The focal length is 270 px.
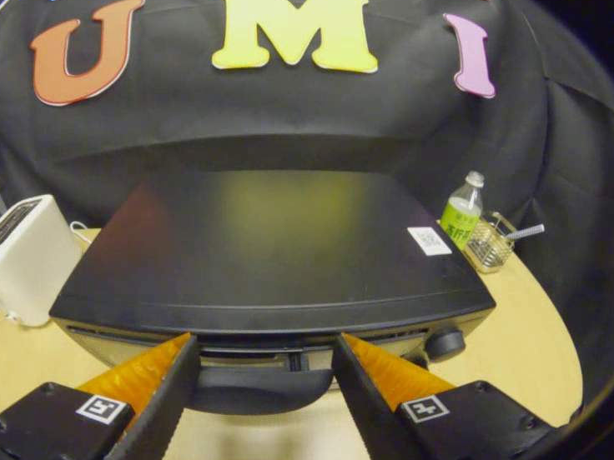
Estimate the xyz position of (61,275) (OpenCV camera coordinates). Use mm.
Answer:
(-414, 87, 306)

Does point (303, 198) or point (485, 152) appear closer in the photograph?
point (303, 198)

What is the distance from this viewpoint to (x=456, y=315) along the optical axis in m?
0.145

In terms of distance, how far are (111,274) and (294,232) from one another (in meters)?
0.140

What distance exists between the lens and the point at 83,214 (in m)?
0.480

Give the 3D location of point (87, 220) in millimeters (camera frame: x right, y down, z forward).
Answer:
(-530, -33, 492)

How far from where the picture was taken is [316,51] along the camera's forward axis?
16.55 inches

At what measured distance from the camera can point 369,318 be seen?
0.139 m

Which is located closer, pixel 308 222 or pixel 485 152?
pixel 308 222

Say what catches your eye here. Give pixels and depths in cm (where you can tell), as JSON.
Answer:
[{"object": "pale wooden worktop", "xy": [529, 326]}, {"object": "toaster oven", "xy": [269, 251], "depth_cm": 18.3}]

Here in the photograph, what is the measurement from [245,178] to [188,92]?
0.310 m

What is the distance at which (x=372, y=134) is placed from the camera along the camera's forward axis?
544mm

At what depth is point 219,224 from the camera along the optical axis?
207 millimetres

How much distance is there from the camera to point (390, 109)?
517 mm

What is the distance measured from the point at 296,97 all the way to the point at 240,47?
16.6 centimetres

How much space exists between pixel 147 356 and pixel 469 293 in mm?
201

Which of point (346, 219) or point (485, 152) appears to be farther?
point (485, 152)

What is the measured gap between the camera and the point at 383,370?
0.331ft
